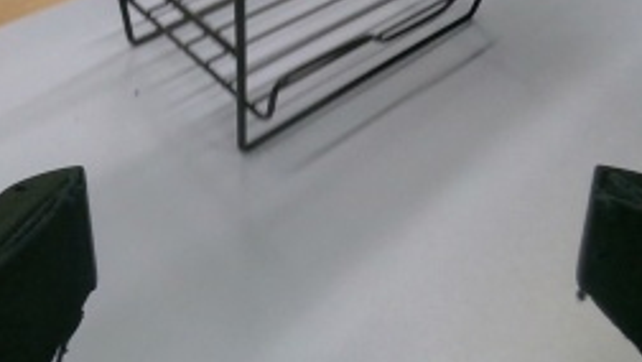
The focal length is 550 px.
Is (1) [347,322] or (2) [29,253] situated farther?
(1) [347,322]

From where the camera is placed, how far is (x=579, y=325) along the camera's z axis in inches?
9.65

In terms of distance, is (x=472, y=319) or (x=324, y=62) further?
(x=324, y=62)

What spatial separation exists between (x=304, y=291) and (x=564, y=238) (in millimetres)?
128

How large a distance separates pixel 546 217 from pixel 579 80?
0.115 metres

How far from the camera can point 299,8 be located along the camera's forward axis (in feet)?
1.181

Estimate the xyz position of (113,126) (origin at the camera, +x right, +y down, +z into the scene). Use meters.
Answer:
(-0.108, -0.028, 0.279)

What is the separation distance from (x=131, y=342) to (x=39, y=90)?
157mm

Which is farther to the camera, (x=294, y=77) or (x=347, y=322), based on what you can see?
(x=294, y=77)

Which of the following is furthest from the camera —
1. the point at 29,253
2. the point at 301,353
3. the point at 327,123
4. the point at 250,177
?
the point at 327,123

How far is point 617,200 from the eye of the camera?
0.276ft

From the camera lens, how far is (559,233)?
27.4 cm

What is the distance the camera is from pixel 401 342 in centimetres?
22.9

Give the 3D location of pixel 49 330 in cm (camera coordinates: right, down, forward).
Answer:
(-3.8, 2.1, 7.6)

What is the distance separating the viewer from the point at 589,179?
29.7 centimetres

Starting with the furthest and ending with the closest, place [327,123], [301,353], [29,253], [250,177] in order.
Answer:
1. [327,123]
2. [250,177]
3. [301,353]
4. [29,253]

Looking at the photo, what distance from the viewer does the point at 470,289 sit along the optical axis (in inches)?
9.80

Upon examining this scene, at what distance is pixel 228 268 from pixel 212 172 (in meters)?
0.054

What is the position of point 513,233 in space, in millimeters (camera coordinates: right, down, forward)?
(90, 24, 270)

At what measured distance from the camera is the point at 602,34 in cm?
38.0

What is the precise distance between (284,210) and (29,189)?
7.23 inches

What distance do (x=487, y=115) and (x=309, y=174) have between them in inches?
4.43

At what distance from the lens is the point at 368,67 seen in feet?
1.087
